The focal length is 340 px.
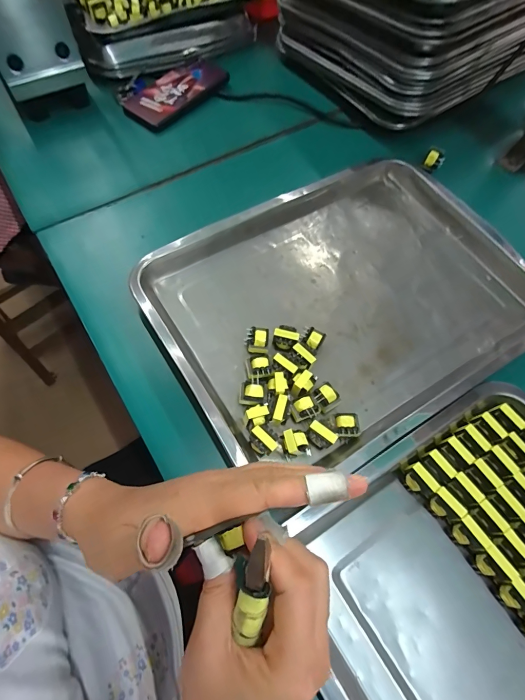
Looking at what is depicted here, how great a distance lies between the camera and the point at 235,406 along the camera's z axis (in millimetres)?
305

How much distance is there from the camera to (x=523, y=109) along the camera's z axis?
599 mm

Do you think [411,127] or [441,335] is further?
[411,127]

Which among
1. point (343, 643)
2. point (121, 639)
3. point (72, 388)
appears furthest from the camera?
point (72, 388)

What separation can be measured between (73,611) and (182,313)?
0.29 meters

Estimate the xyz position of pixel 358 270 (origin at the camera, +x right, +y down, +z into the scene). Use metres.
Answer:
(0.108, -0.087, 0.410)

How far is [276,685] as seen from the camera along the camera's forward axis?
5.82 inches

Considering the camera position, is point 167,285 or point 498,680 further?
point 167,285

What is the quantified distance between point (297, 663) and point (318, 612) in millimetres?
26

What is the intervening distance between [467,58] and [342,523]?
0.54 metres

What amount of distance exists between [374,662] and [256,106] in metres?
0.65

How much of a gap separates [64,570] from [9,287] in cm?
120.7

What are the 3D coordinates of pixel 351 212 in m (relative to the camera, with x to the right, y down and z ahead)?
(0.106, -0.164, 0.442)

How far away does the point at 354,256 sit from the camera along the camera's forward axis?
1.368 feet

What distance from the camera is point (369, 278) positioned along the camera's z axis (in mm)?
407

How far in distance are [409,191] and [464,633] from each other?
0.46 m

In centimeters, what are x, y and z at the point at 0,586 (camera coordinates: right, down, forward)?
(-17.6, 16.0, 20.8)

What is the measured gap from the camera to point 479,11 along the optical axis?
1.377ft

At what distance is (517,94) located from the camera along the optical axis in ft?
1.96

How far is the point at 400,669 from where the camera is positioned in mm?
230

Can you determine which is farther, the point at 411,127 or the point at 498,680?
the point at 411,127

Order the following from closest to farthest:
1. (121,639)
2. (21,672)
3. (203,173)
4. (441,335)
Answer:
(21,672) → (121,639) → (441,335) → (203,173)

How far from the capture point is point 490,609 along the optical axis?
256 mm
